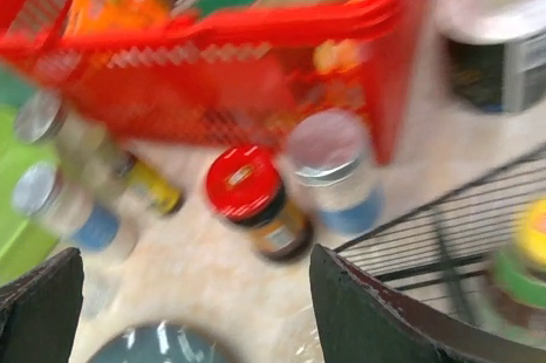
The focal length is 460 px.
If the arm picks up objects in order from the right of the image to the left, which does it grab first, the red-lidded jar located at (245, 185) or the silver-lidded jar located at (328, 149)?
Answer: The silver-lidded jar
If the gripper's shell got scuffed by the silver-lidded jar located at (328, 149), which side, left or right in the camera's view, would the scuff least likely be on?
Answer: Left
